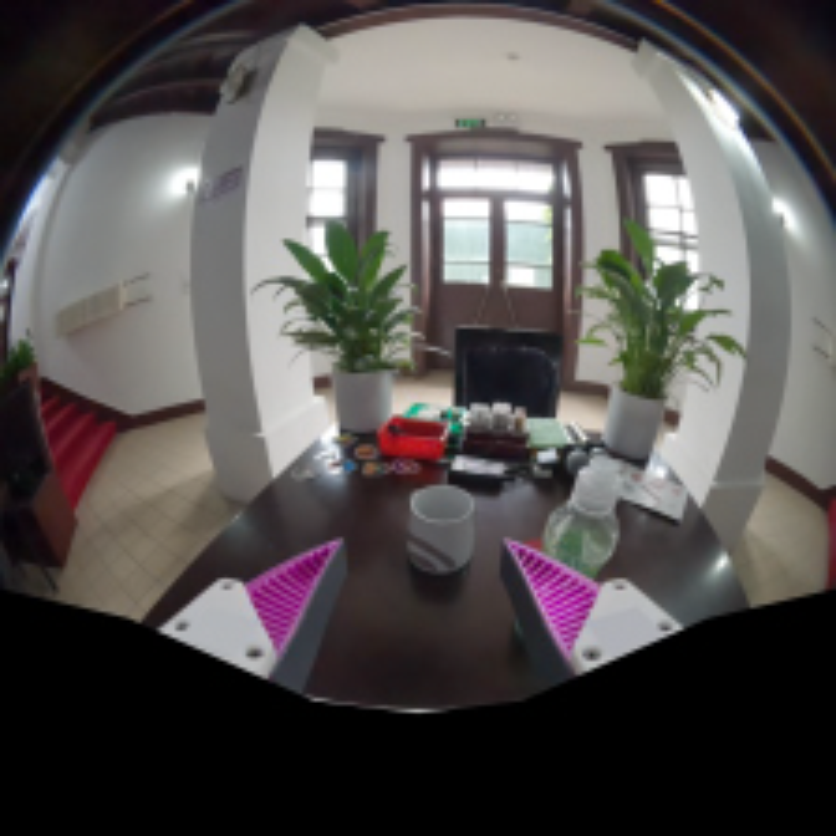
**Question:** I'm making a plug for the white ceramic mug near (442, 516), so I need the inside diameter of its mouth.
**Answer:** ~77 mm

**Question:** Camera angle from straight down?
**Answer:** ~66°

